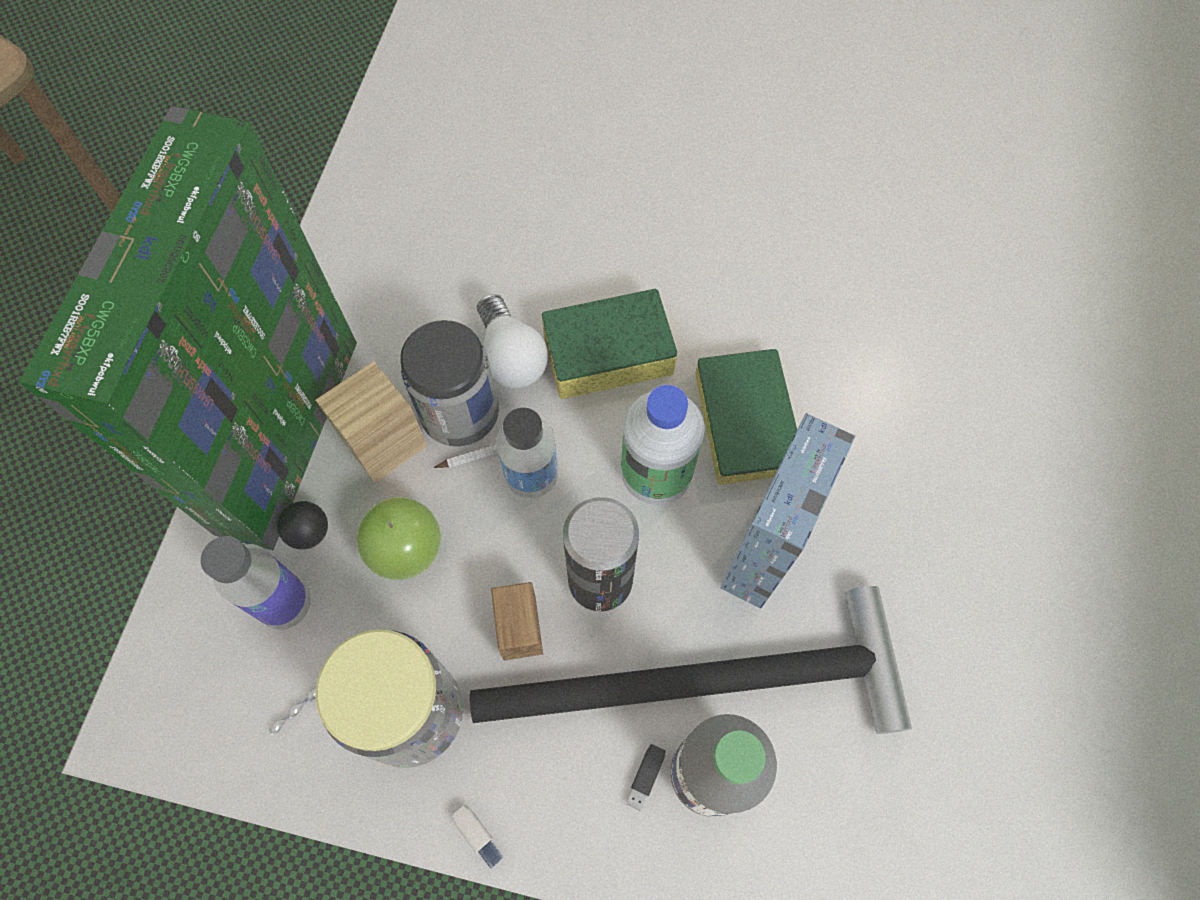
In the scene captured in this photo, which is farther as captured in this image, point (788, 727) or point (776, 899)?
point (788, 727)

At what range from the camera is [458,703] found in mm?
696

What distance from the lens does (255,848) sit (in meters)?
1.330

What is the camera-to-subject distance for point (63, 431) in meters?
1.578

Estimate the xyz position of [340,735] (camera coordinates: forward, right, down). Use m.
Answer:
(0.594, -0.166, 0.182)

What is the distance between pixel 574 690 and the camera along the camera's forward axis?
2.318 ft

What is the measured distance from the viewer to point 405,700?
0.602 metres

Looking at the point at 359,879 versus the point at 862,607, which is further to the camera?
the point at 359,879

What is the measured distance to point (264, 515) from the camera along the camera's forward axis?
29.18 inches

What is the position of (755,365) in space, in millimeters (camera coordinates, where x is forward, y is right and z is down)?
(812, 136, -74)

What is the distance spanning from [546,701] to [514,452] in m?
0.191

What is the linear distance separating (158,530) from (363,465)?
3.031ft

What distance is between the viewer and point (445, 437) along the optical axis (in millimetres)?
788

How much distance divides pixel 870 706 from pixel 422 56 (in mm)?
776

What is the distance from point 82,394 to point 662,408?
1.210ft

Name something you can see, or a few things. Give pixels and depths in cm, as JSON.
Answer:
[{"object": "plug", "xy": [476, 835], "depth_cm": 67.9}]

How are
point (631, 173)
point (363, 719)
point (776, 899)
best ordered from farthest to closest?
point (631, 173)
point (776, 899)
point (363, 719)

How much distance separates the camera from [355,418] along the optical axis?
732 millimetres
